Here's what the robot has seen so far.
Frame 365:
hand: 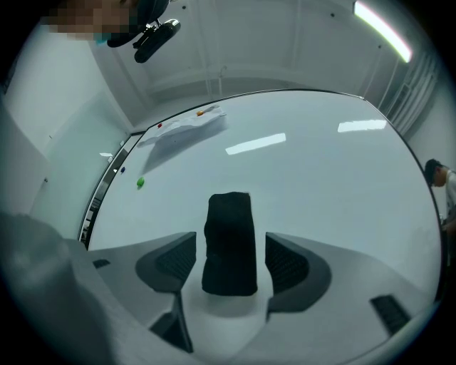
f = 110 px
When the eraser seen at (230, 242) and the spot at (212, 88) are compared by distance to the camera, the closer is the eraser seen at (230, 242).
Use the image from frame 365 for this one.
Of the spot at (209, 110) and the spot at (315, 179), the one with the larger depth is the spot at (209, 110).
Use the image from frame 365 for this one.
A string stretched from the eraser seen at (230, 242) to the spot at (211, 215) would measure 4.7 cm.
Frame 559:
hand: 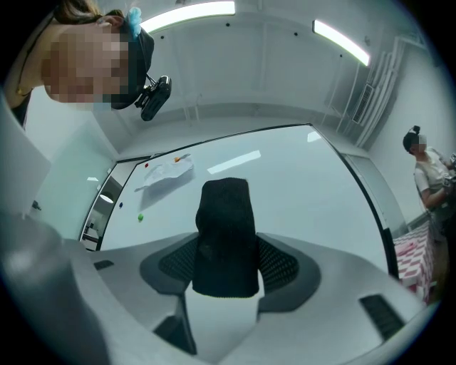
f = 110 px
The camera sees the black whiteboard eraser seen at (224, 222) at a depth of 10.3 cm.
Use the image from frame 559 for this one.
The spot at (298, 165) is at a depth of 32.8 cm.
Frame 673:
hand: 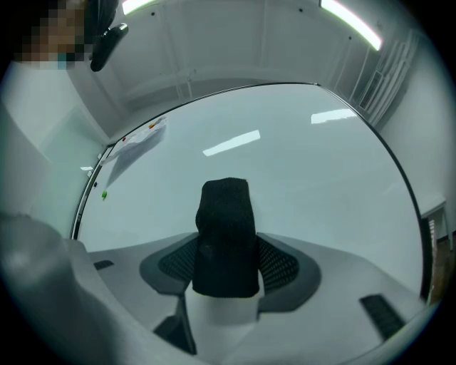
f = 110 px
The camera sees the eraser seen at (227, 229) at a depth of 9.0 cm.
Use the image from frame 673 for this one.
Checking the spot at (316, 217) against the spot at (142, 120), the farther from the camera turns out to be the spot at (142, 120).
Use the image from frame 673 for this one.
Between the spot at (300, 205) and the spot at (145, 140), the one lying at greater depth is the spot at (145, 140).
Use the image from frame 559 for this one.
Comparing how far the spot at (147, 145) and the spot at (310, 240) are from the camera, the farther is the spot at (147, 145).
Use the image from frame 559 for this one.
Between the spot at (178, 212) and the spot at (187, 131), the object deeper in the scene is the spot at (187, 131).
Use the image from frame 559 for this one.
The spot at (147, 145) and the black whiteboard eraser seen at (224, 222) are 211.0 cm apart.
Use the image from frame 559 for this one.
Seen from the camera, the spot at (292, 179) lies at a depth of 30.5 cm.
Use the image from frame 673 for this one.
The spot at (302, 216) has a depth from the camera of 10.0 cm.
